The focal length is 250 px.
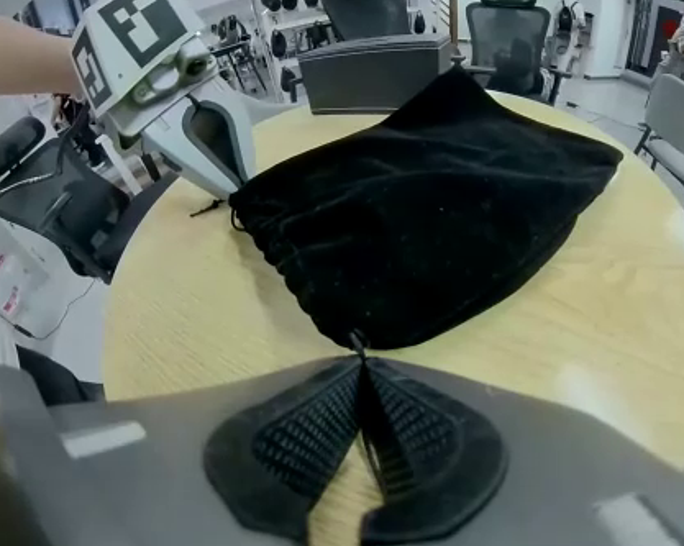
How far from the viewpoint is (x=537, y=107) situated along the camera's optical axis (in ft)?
0.81

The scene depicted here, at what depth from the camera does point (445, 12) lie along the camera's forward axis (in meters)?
3.38

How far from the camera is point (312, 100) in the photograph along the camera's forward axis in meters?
0.33

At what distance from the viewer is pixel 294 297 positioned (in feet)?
0.50

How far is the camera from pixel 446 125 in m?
0.23

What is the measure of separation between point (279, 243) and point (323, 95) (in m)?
0.29

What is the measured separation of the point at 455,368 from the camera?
10.9 cm

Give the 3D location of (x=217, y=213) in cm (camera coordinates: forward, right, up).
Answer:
(22.7, -12.3, 5.5)

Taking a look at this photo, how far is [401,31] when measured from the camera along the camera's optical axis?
0.78m

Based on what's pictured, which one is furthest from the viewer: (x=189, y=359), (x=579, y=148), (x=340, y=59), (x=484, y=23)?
(x=484, y=23)

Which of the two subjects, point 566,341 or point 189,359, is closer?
point 566,341

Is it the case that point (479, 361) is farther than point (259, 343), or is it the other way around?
point (259, 343)

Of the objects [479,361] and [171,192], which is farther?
[171,192]

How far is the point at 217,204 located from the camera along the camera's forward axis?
23.6 cm

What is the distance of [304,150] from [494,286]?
0.843 ft

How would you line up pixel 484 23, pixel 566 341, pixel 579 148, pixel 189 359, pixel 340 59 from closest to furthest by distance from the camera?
pixel 566 341 < pixel 189 359 < pixel 579 148 < pixel 340 59 < pixel 484 23

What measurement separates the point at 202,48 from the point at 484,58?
1.73m

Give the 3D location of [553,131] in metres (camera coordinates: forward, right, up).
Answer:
(0.181, 0.226, 0.145)

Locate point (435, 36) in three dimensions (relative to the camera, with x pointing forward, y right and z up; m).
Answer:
(0.215, 0.114, 0.299)

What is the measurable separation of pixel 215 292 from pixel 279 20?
2658 mm

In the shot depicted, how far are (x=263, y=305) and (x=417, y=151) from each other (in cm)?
18.2

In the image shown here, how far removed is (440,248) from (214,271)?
160 millimetres

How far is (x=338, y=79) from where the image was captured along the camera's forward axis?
0.924ft
